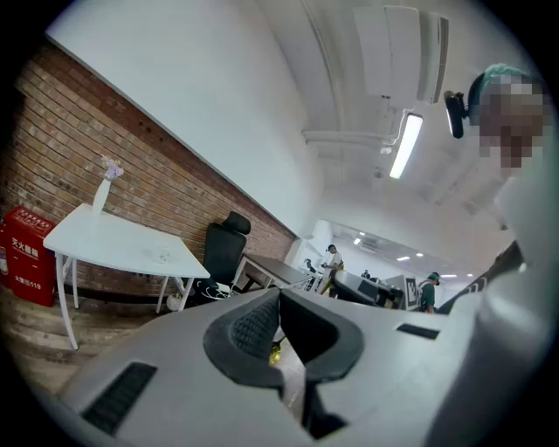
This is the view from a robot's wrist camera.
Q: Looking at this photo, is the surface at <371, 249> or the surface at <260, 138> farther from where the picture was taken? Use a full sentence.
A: Between the surface at <260, 138> and the surface at <371, 249>, the one that lies farther from the camera is the surface at <371, 249>.
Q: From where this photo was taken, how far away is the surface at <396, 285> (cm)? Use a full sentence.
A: The surface at <396, 285> appears at a camera distance of 18 centimetres.
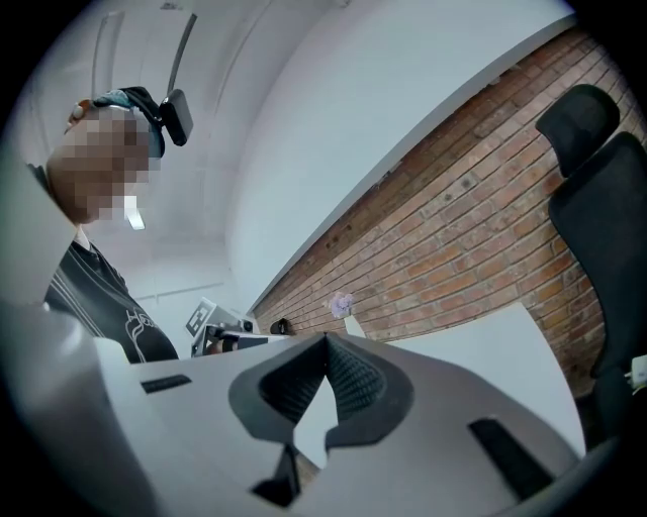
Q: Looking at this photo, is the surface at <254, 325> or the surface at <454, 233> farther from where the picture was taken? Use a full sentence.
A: Between the surface at <454, 233> and the surface at <254, 325>, the one that lies farther from the camera is the surface at <254, 325>.
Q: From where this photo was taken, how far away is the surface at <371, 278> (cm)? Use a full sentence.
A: The surface at <371, 278> appears at a camera distance of 76 centimetres.
